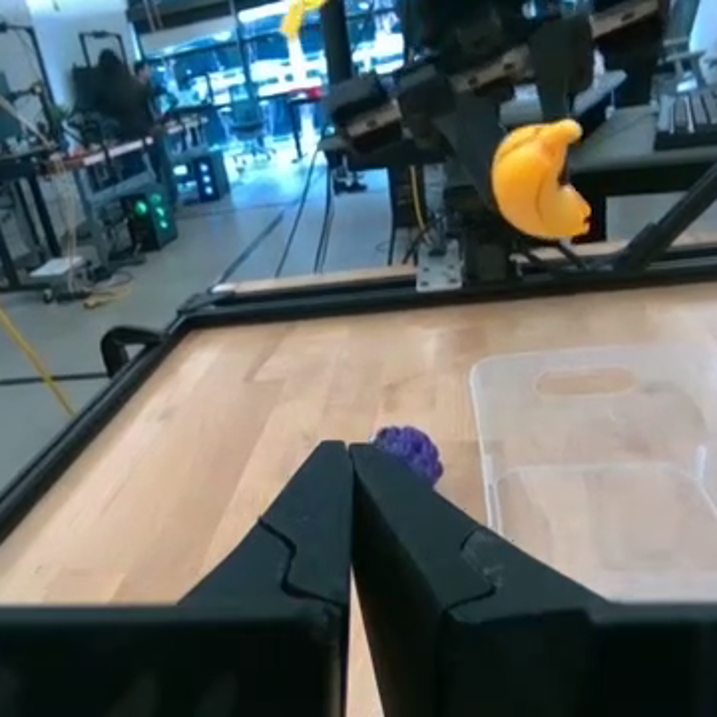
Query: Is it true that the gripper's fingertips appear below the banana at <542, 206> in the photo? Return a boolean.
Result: True.
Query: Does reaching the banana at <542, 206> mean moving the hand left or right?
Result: I'm going with right.
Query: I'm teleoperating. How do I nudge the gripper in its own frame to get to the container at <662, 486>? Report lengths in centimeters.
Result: Shift 20.7 cm right, 14.2 cm down and 23.7 cm forward.
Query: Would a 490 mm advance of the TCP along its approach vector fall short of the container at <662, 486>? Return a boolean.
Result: false
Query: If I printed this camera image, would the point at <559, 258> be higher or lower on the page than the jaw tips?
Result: The point at <559, 258> is higher in the camera image.
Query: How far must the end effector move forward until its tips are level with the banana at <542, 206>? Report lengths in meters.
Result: Around 0.223 m forward.
